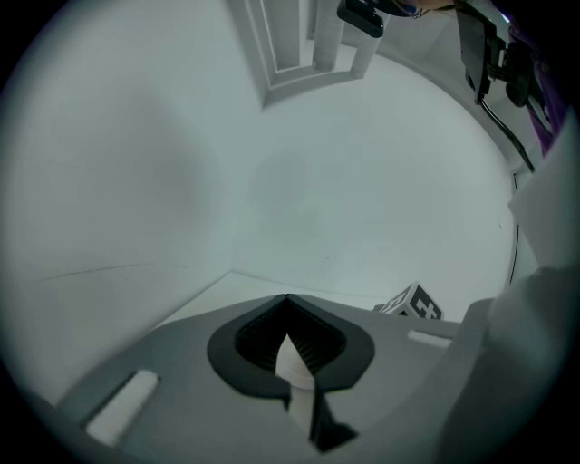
Q: Answer this for the image: the point at <173, 307> closer to the camera than the point at <316, 244>?
A: Yes.
Q: Please compute the straight-line distance between the point at <211, 234> and the point at <173, 307>.
A: Around 24.1 cm.
Q: Which has the lower depth value, the point at <246, 286> or the point at <211, 234>?
A: The point at <211, 234>.
